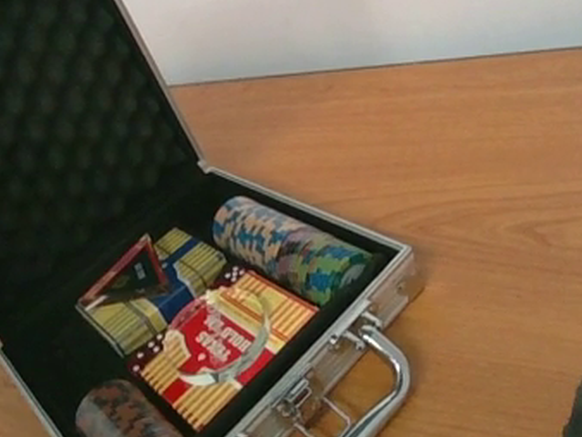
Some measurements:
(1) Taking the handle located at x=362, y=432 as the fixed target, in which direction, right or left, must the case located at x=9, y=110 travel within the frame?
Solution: right
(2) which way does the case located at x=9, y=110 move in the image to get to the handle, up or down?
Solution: down
